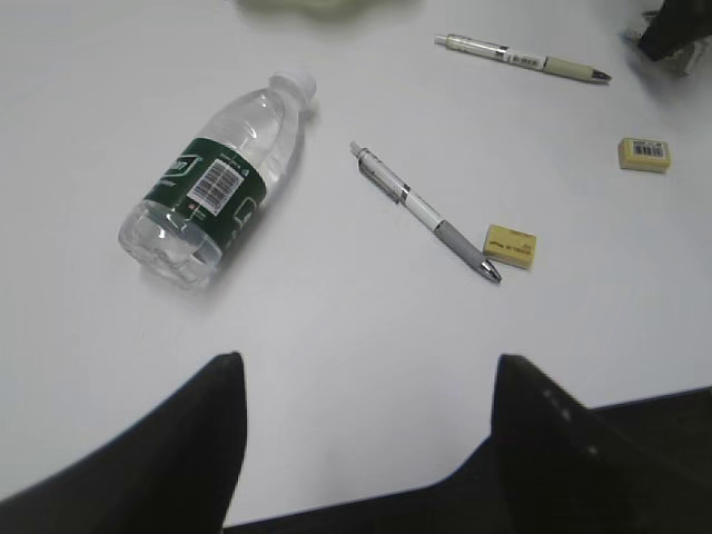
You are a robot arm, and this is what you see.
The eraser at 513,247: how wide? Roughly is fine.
3 centimeters.
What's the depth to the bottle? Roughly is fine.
33 centimeters.
